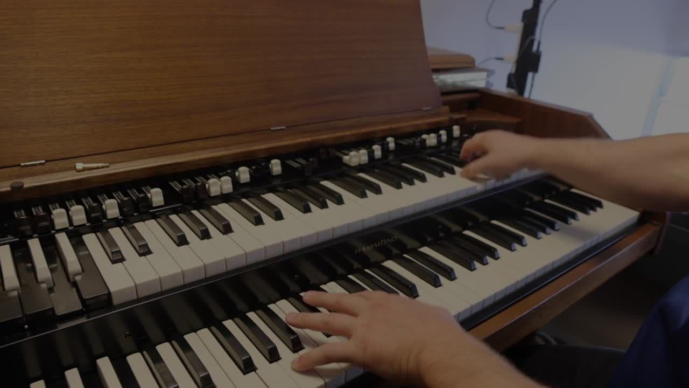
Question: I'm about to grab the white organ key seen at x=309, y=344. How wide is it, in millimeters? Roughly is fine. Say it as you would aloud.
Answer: Twenty-three millimetres.

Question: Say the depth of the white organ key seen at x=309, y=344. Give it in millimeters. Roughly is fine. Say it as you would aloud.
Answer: Seven hundred nineteen millimetres.

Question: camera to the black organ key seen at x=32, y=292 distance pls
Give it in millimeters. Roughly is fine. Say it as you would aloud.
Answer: Six hundred sixty-three millimetres.

